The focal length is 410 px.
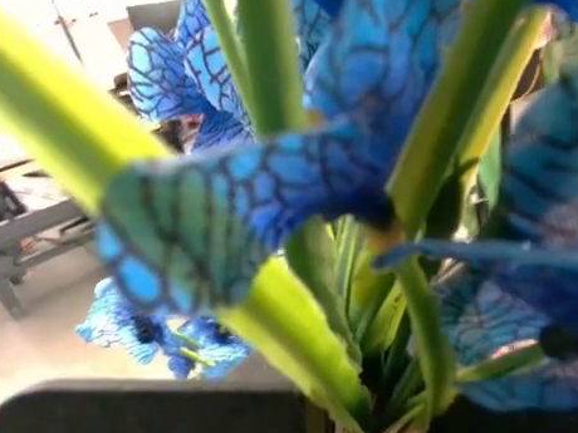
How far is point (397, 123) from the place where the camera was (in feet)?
0.22

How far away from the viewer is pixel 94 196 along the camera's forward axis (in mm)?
51

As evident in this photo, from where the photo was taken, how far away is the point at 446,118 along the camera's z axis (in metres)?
0.07

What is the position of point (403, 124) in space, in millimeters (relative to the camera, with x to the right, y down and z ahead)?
(19, -15, 67)

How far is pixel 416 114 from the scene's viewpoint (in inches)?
2.60

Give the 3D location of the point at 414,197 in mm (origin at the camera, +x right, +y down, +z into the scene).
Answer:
(21, -3, 69)

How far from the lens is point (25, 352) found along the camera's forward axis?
7.176 ft

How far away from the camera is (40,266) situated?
3.19 meters

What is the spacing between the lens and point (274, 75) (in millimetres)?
67

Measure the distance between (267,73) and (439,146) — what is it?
0.101 ft

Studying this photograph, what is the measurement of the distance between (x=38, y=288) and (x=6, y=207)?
63.8 centimetres

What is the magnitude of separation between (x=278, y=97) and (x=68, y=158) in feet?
0.11

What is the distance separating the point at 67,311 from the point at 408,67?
2796 millimetres

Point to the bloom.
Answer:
(284,182)

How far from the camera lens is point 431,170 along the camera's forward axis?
0.07 metres
